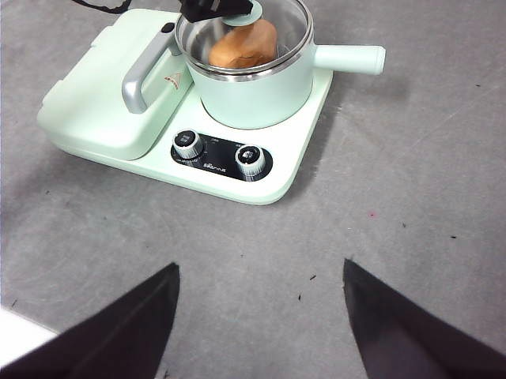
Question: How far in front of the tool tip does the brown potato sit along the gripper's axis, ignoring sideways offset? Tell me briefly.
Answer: Around 340 millimeters forward.

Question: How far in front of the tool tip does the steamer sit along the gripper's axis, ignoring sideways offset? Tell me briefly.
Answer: Around 303 millimeters forward.

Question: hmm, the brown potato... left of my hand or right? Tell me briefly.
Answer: The answer is left.

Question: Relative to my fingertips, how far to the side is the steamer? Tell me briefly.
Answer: Should be 7 millimeters to the left.

